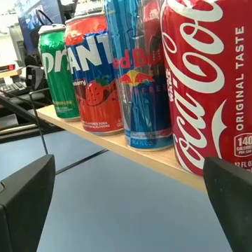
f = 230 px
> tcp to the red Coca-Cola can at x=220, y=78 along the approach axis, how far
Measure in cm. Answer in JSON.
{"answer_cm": 4.4}
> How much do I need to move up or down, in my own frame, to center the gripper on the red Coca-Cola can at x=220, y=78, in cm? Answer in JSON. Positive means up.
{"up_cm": 3.5}
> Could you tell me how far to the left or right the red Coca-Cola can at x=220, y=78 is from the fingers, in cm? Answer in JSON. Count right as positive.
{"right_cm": 5.7}
